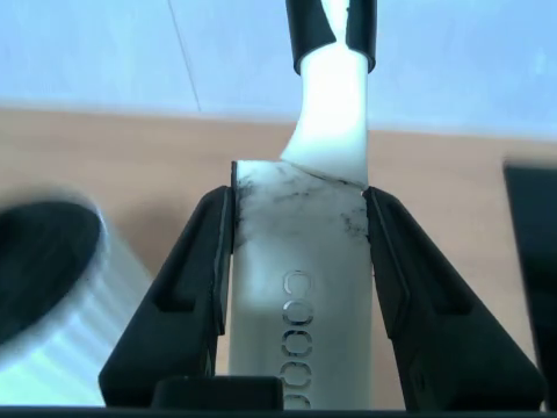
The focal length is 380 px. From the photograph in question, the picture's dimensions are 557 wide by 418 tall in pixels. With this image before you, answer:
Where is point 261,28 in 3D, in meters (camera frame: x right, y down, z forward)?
(-0.023, -0.247, 0.516)

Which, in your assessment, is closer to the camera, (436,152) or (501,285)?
(501,285)

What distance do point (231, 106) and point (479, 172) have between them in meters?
0.386

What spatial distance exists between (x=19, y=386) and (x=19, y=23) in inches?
25.09

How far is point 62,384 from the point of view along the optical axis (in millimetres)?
254

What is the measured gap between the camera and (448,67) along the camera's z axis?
0.487m

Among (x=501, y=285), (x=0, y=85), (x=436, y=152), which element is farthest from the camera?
(x=0, y=85)

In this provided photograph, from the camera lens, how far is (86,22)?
0.586 m

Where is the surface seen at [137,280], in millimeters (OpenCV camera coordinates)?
(-114, 57, 304)

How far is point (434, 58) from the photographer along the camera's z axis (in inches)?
19.03

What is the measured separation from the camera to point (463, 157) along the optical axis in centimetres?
53.1

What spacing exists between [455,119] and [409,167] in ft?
0.315

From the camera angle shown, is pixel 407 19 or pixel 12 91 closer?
pixel 407 19

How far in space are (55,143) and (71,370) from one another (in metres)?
0.582

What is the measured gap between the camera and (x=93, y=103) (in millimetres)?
718

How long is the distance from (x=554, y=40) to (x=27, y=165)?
80.3cm

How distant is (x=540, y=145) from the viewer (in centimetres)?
52.3

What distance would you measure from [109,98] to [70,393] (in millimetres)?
573

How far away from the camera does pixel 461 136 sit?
0.552 m

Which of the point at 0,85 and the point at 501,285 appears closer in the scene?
the point at 501,285

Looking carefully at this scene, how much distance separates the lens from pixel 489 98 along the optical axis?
50.1 cm

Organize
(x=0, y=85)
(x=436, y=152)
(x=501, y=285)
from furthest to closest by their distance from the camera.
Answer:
(x=0, y=85) → (x=436, y=152) → (x=501, y=285)

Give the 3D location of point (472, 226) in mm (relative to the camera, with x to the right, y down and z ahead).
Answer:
(228, 21, 450)
